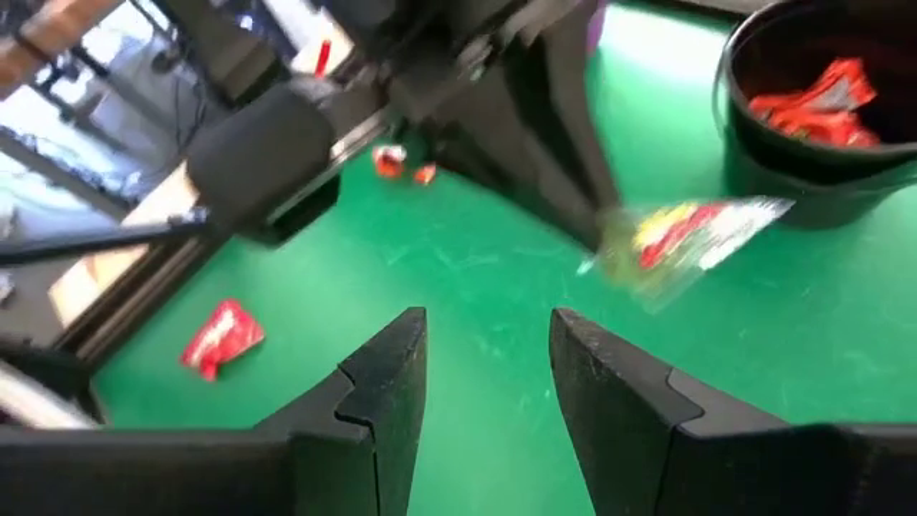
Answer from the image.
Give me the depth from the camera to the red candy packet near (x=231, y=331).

46.3 cm

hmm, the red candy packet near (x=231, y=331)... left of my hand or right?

left

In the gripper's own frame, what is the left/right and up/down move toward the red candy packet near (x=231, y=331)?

23.5 cm to the left / 17.8 cm down

